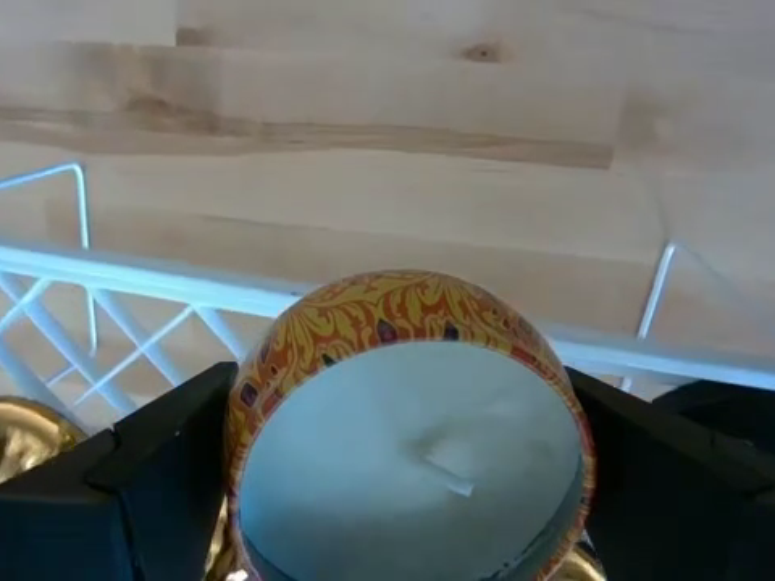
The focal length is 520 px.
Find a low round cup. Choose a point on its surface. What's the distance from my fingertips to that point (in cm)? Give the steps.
Where the fingertips would meet: at (394, 386), depth: about 11.0 cm
Low round cup: at (410, 434), depth: about 8.5 cm
Forward = object depth - fingertip depth = 8.5 - 11.0 = -2.5 cm
Right of the fingertips: about 0.0 cm
Down from the fingertips: about 0.4 cm
Total distance = sqrt(forward^2 + right^2 + down^2) = sqrt((-2.5)^2 + 0.0^2 + 0.4^2) = 2.5 cm
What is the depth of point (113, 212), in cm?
32.1
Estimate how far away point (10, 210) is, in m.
0.334
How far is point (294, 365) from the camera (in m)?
0.081
